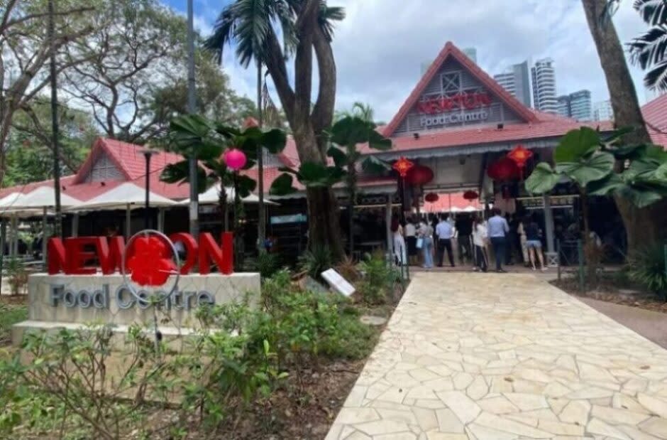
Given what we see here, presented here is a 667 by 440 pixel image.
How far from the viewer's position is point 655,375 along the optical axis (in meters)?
3.88

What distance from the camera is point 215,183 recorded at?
10.9 meters

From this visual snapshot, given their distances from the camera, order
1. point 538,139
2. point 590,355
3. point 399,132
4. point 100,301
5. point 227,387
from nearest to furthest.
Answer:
point 227,387, point 590,355, point 100,301, point 538,139, point 399,132

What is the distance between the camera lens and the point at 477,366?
4340mm

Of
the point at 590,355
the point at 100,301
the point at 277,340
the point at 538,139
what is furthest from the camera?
the point at 538,139

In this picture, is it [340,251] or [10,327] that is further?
[340,251]

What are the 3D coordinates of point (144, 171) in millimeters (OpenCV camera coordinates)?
(-8706, -2221, 18531)

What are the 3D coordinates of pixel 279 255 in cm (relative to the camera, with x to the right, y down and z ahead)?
(-166, 110, 1248)

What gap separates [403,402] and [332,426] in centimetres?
72

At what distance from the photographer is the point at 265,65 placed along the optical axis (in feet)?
33.1

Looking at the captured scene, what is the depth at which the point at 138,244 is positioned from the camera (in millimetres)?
5246

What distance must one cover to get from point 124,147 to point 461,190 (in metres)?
16.2

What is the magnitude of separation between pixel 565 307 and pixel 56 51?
15.2 m

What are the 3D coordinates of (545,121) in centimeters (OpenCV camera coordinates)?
(687, -318, 1306)

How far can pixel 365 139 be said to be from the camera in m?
10.4

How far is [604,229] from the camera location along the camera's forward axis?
12.2 metres

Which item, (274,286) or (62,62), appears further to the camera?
(62,62)

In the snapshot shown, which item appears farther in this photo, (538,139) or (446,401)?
(538,139)

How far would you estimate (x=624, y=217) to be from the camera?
340 inches

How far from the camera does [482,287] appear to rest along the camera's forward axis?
8.69m

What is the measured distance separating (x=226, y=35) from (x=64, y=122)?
45.9 ft

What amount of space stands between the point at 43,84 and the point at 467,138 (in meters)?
14.1

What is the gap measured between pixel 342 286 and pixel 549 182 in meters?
4.56
